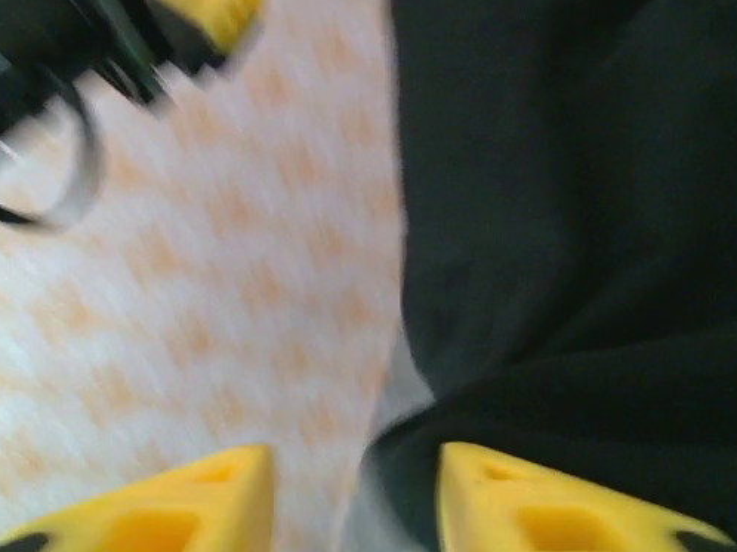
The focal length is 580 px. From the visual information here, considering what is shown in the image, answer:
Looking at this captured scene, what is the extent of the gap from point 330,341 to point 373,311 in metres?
0.068

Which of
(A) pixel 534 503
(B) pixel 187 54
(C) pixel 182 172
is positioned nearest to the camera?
(A) pixel 534 503

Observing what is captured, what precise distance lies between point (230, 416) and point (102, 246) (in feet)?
0.744

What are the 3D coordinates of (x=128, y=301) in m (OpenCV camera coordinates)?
(-0.235, 0.024, 0.561)

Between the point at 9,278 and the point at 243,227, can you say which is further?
the point at 243,227

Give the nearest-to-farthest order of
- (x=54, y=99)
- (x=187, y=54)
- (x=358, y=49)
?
(x=54, y=99) < (x=187, y=54) < (x=358, y=49)

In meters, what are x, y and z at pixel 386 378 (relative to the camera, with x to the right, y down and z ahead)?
(0.021, 0.119, 0.684)

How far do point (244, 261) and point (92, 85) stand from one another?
0.399 metres

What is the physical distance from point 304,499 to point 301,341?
0.630 ft

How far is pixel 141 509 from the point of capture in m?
0.071

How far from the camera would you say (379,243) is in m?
0.719

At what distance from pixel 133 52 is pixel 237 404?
0.473 metres

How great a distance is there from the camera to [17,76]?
0.663 ft

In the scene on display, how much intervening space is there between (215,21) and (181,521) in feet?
0.819

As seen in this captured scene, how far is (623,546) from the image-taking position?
0.063 meters

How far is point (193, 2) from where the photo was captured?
0.897 feet

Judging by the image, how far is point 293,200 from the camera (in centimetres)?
64.8

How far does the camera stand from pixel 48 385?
526 millimetres

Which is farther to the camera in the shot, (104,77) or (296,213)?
(296,213)

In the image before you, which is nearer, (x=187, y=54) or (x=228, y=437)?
(x=187, y=54)

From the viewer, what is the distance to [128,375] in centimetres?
56.8

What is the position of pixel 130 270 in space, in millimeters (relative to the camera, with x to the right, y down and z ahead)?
(-232, -6, 558)

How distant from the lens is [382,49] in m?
0.691
